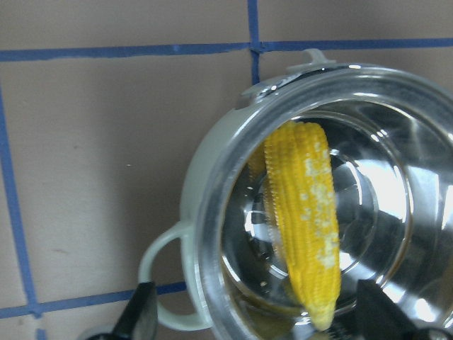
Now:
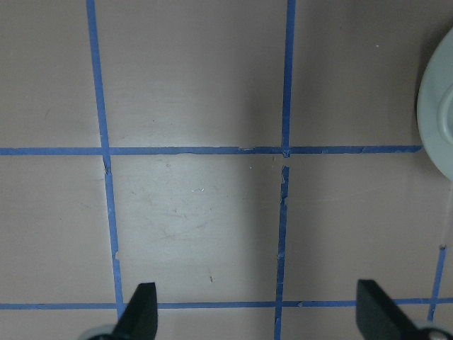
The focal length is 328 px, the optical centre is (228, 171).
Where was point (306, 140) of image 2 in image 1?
[56, 290]
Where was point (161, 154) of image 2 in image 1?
out of view
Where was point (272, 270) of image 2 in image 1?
out of view
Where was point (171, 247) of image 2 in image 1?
out of view
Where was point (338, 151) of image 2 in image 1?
[105, 299]
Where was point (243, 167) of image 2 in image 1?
out of view
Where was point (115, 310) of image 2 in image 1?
out of view
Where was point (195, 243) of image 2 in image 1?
out of view
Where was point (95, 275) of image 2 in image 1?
out of view
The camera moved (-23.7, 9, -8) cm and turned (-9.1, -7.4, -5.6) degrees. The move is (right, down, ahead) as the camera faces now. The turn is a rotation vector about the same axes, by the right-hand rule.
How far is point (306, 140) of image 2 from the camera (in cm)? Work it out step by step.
In image 1: (56, 290)
Lens distortion: small
Without the rotation = (56, 290) rotated by (9.1, 7.4, 5.6) degrees = (105, 215)
Parallax in x = 105 − 306 = -201 px
Pixels from centre = 105 − 228 = -123 px
Depth = (focal length × move right − pixels from centre × move ahead) / parallax = (328 × (-23.7) − (-123) × (-8)) / (-201) = (-7773.6 − 984) / (-201) = -8757.6 / (-201) = 43.6 cm
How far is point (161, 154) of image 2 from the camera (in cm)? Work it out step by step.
In image 1: out of view, so can't triangulate
Depth by eye ≈ 43.7 cm
